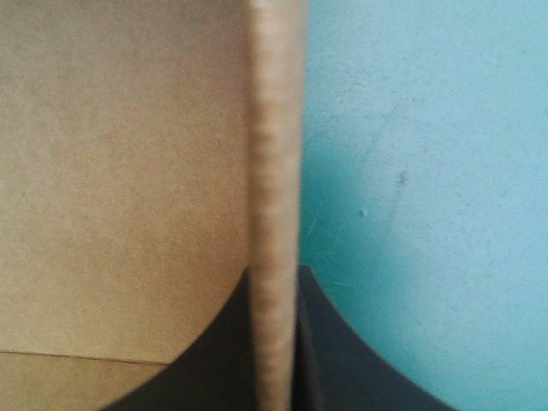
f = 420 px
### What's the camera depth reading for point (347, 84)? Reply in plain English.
Point (347, 84) has a depth from the camera of 32.1cm.

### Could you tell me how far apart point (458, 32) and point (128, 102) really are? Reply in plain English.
The distance from point (458, 32) to point (128, 102) is 25.6cm.

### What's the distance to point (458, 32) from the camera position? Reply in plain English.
The estimated depth of point (458, 32) from the camera is 30.8cm.

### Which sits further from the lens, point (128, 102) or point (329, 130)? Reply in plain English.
Of point (329, 130) and point (128, 102), the camera is farther from point (329, 130).

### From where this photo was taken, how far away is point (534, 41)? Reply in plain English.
The scene depth at point (534, 41) is 29.6cm.

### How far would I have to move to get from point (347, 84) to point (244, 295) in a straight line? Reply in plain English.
Taking depth into account, point (347, 84) and point (244, 295) are 25.3cm apart.

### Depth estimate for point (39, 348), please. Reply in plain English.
Measured from the camera, point (39, 348) is 18.4cm away.

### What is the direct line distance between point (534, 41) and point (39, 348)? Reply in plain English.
Measured in 3D, the distance from point (534, 41) to point (39, 348) is 34.8cm.

